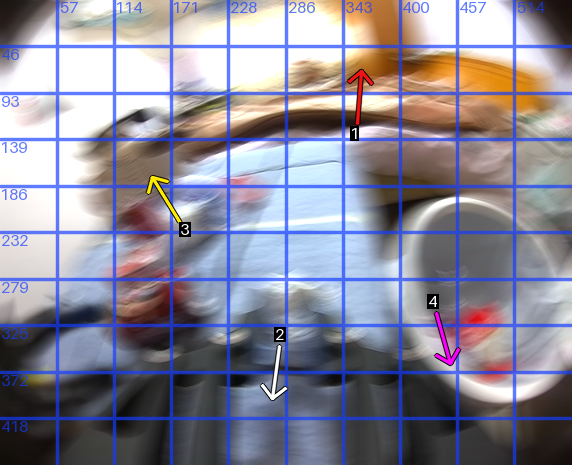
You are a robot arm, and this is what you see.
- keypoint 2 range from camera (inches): 4.5
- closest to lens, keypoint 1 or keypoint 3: keypoint 3
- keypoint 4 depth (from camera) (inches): 3.7
